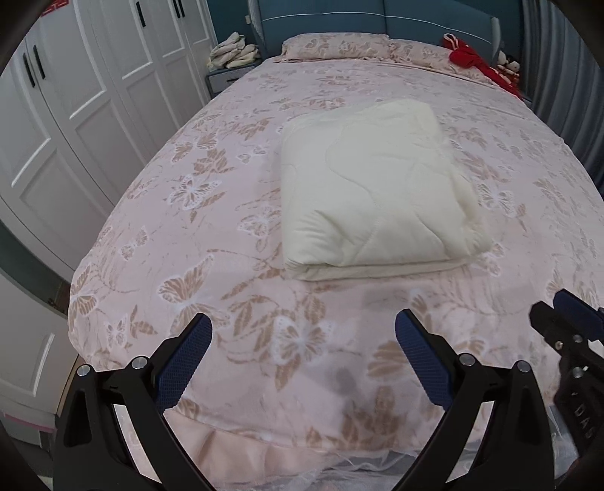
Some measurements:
- Need the closer of the spot at (324,215) and the spot at (459,135) to the camera.
- The spot at (324,215).
- Find the distance between the spot at (186,87) and the camera. Report lengths in millimeters.
- 1258 millimetres.
- From the camera, how far is the spot at (339,275)? Report lengths in millimeters.
- 264 millimetres.
- From the camera, how far is the spot at (356,54)? Report lengths in millimeters.
- 998 millimetres.
- Does the spot at (440,210) or the spot at (186,92) sit farther from the camera?
- The spot at (186,92).
- Give an estimate of the distance between the spot at (459,135) and the spot at (440,210). Report lengths in millimeters.
- 460 millimetres.
- Judging from the image, how far is the spot at (356,54) from the spot at (339,275)? Report lengths in millimeters.
- 1400 millimetres.
